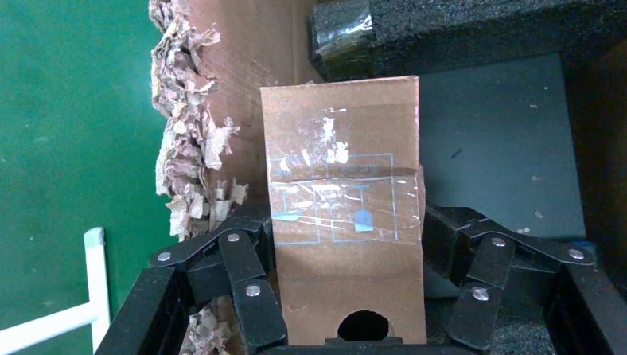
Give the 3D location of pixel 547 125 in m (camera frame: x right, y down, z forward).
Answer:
(0.208, -0.046, 0.300)

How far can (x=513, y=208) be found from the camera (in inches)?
12.05

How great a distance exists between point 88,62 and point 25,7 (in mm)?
82

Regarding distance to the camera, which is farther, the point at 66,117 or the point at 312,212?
the point at 66,117

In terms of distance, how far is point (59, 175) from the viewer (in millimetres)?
312

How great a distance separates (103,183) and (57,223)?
0.062m

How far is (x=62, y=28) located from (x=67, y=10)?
0.051 feet

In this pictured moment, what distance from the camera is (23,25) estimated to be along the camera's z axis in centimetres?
31.6

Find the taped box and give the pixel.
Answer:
[341, 195]

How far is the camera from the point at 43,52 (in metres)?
0.313

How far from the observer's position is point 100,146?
11.86 inches

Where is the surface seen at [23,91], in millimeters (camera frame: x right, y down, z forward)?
(-263, -77, 318)

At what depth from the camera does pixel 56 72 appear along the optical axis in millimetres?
310

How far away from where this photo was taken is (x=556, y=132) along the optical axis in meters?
0.299

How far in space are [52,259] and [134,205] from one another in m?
0.101

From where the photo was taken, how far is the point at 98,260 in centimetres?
30.0

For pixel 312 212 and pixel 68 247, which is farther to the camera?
pixel 68 247
